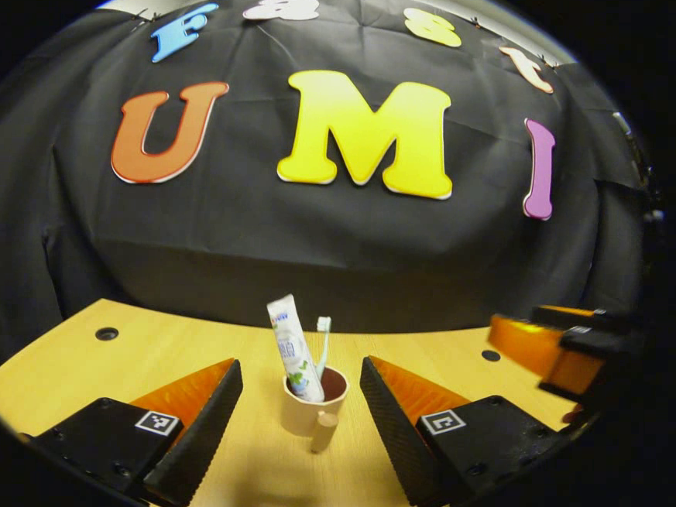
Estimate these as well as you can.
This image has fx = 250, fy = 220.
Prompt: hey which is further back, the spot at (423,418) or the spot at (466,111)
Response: the spot at (466,111)

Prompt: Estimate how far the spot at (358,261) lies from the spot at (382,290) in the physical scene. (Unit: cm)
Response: 8.1 centimetres

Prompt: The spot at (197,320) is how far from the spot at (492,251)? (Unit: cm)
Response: 63.4 centimetres

